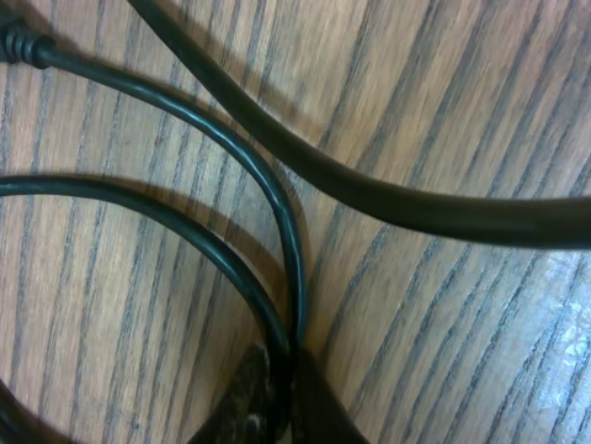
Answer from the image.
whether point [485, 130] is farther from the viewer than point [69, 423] no
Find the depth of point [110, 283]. about 10.6 centimeters
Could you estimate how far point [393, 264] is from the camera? about 9.6 centimeters
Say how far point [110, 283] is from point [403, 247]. about 7.6 centimeters
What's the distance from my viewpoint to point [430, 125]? about 9.0 centimeters
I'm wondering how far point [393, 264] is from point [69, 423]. about 10.2 centimeters
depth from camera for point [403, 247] about 9.5 centimeters
